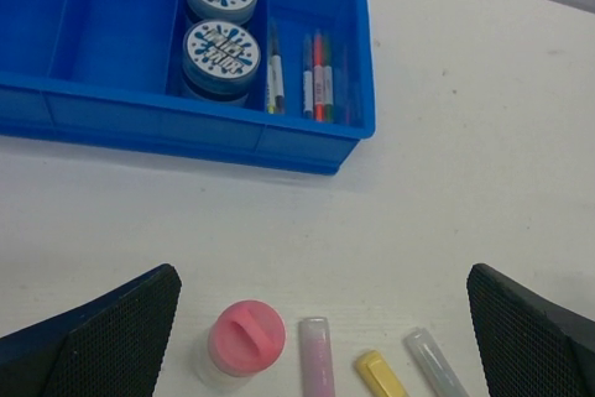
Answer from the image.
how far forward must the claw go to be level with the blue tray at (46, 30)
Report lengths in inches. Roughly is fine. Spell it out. Thirteen inches
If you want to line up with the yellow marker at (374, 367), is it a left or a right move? Right
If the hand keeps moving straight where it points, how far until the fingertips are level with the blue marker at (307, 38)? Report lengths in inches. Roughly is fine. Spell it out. Sixteen inches
